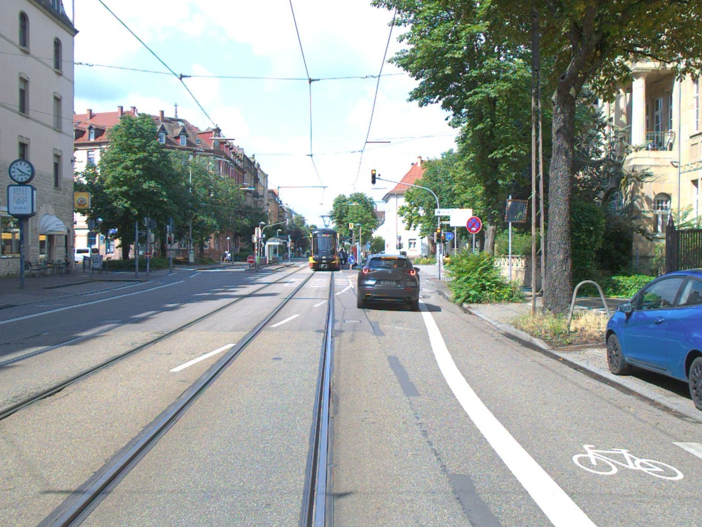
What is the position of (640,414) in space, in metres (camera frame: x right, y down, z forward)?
(3.04, 1.51, 7.72)

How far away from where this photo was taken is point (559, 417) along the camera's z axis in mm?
7373

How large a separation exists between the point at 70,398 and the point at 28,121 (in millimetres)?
38079

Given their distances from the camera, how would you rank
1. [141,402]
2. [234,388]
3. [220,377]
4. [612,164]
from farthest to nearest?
1. [612,164]
2. [220,377]
3. [234,388]
4. [141,402]

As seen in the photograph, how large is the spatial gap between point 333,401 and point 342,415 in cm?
62

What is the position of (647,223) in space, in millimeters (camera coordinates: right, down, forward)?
(12730, -1627, 31431)

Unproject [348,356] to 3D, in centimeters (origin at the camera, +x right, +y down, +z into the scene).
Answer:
(-4, 135, 1121)

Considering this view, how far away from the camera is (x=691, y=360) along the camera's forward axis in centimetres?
819

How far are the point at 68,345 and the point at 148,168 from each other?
187ft

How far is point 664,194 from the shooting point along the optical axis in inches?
1245

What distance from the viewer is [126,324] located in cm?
1656

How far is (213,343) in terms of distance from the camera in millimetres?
12736

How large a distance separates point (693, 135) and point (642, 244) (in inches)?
186

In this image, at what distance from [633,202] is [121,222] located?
4966 centimetres

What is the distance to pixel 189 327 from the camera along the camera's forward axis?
15.5 m

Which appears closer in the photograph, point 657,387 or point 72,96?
point 657,387

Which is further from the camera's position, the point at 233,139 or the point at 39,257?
the point at 233,139

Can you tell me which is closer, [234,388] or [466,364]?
[234,388]

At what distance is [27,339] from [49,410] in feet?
23.3

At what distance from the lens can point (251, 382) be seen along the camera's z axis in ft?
28.9

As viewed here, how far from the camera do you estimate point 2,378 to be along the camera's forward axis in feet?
30.2

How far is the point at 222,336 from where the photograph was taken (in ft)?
45.2

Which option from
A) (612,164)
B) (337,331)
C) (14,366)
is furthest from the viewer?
(612,164)
